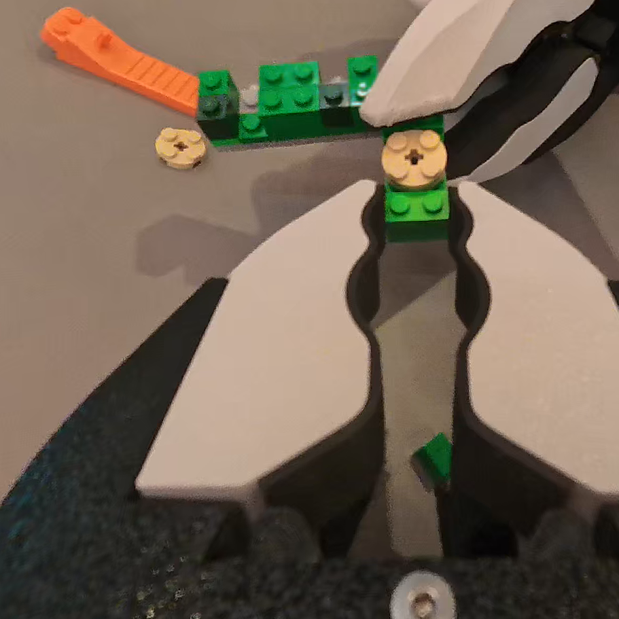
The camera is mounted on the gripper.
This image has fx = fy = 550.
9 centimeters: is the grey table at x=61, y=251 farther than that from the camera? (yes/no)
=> yes
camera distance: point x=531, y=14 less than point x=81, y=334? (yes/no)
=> yes
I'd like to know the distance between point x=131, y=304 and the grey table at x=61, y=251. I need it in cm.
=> 2.6
